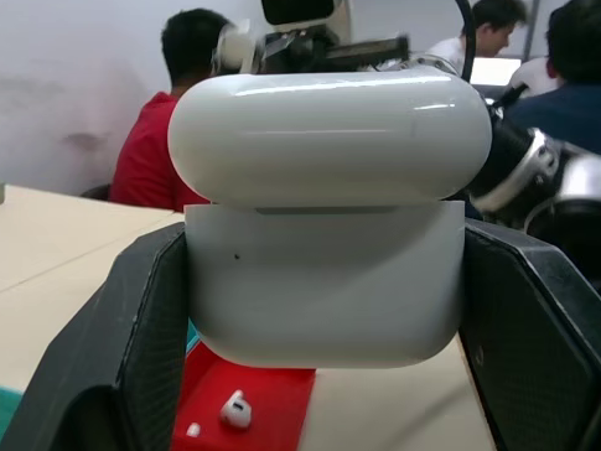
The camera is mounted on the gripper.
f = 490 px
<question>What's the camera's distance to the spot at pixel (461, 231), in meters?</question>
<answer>0.090 meters</answer>
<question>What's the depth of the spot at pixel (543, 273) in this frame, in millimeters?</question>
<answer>72 millimeters</answer>
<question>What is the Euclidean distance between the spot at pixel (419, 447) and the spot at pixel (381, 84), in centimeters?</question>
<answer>28.2 centimeters</answer>
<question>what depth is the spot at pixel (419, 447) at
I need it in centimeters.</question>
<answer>30.5 centimeters</answer>
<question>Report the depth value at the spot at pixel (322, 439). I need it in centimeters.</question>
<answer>30.0 centimeters</answer>
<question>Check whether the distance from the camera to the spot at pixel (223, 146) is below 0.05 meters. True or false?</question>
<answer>False</answer>
